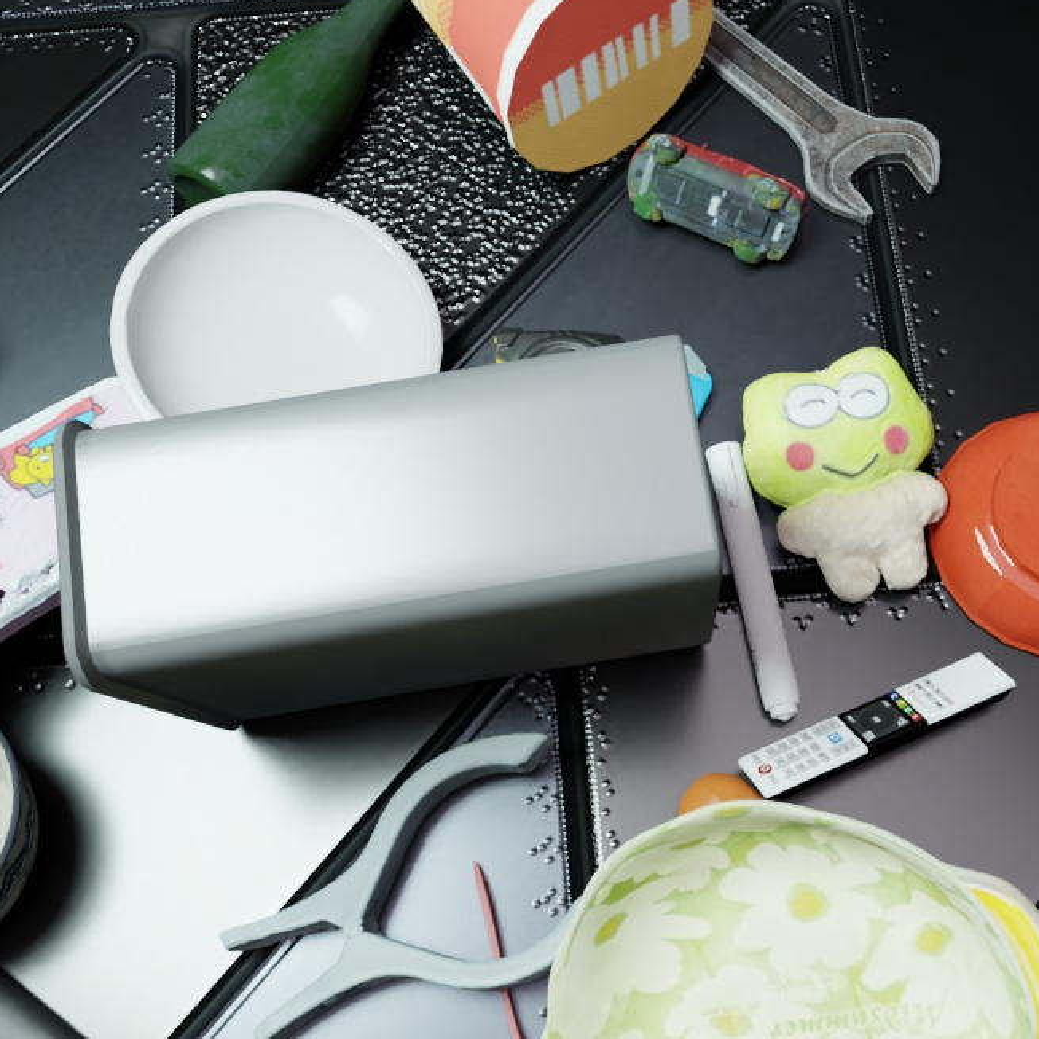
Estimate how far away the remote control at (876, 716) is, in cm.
63.9
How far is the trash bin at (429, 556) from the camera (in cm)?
57.8
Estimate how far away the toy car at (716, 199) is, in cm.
73.0
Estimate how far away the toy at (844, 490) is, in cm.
67.6
